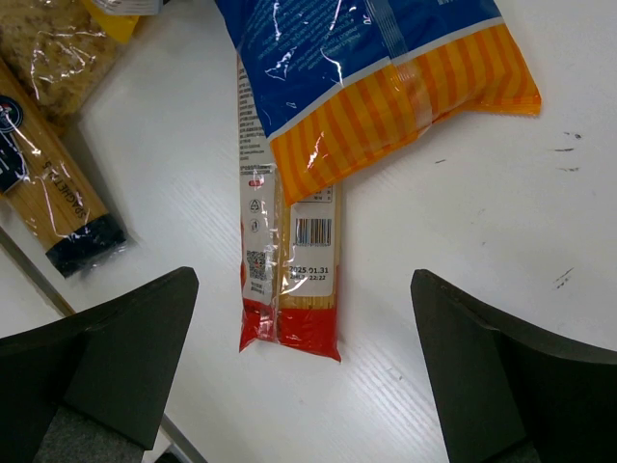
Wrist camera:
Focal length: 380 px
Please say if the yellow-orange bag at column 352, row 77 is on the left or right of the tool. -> Right
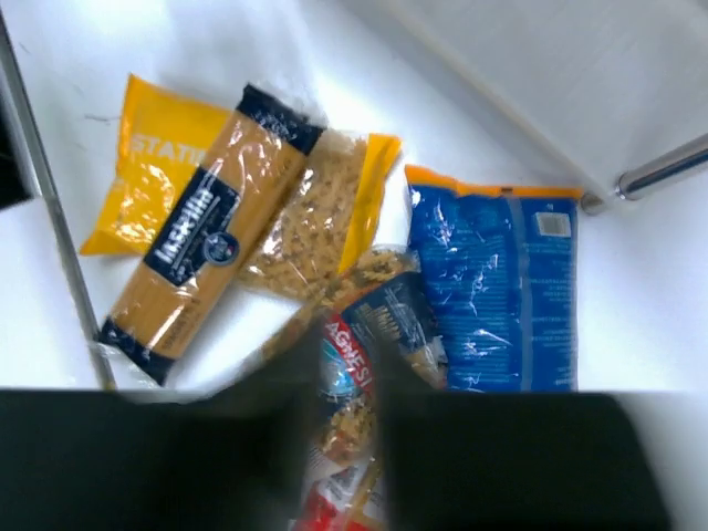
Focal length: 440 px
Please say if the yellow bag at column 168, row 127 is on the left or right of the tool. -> Left
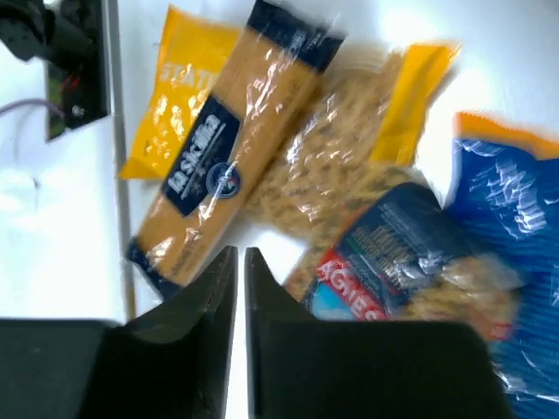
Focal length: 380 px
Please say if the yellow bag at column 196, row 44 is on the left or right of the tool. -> Left
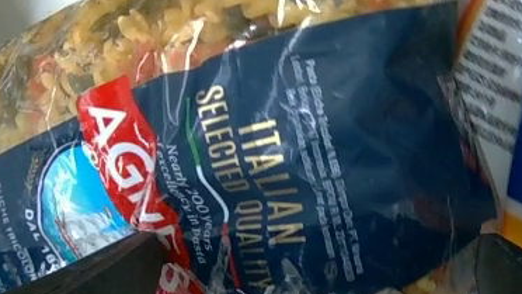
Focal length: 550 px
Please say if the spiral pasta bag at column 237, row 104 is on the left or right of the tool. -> Left
